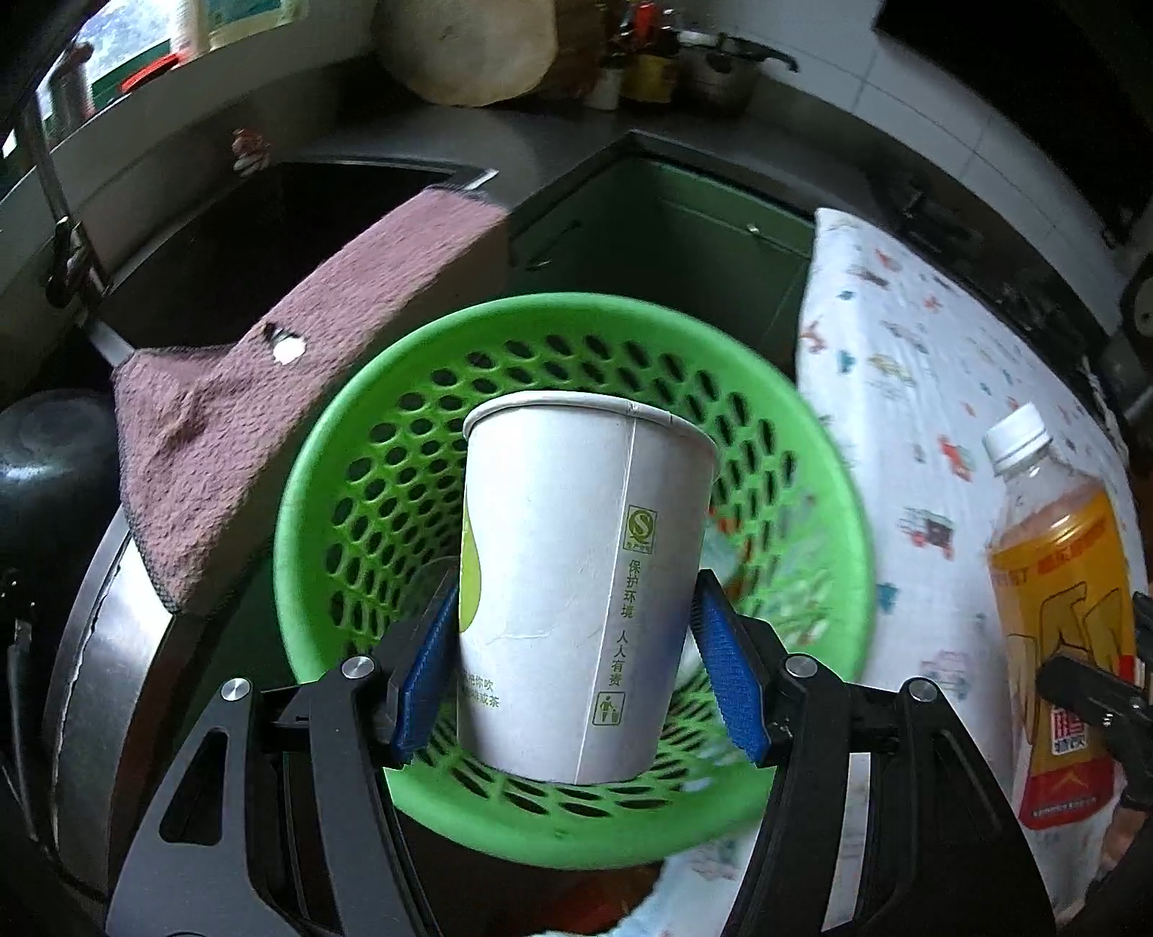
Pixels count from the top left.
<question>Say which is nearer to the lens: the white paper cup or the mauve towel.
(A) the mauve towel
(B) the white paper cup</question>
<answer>(B)</answer>
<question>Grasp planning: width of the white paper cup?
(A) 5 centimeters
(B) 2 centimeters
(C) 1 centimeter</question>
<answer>(A)</answer>
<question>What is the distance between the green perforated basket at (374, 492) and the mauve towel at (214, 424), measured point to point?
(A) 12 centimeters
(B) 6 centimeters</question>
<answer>(A)</answer>
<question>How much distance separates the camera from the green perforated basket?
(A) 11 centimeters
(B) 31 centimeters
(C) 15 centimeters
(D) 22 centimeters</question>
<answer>(D)</answer>
